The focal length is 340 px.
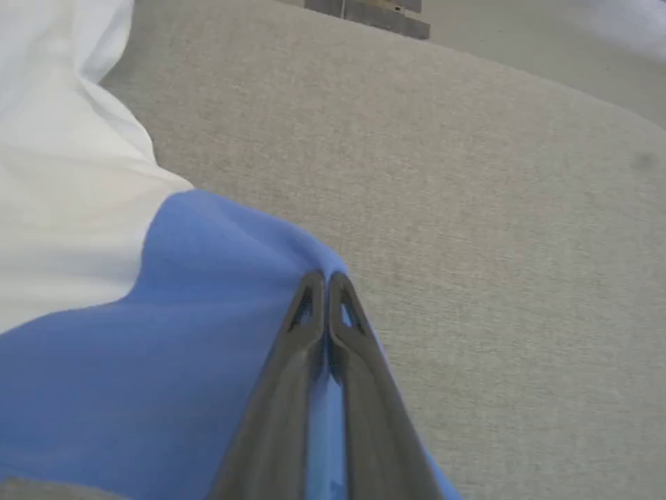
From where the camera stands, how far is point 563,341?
0.197 m

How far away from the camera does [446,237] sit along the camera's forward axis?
0.189 metres

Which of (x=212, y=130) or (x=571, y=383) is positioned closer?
(x=212, y=130)

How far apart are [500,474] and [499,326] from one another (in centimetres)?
7.3

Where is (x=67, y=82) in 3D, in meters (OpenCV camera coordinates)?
(-0.120, -0.076, 0.144)

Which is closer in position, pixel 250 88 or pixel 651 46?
pixel 250 88

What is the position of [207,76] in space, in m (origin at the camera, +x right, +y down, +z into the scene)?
(-0.068, -0.094, 0.180)

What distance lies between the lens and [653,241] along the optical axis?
236mm

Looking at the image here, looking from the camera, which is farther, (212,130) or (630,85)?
(630,85)

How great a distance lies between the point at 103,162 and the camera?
140mm

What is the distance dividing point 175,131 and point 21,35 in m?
0.075

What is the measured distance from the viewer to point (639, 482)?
197mm

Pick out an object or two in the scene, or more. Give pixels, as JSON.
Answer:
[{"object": "garment", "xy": [195, 347]}]

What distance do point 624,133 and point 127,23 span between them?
0.331m

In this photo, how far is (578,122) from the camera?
0.244m

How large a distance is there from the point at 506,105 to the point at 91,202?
245 millimetres

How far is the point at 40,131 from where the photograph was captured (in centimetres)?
13.5

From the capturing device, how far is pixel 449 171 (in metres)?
0.201
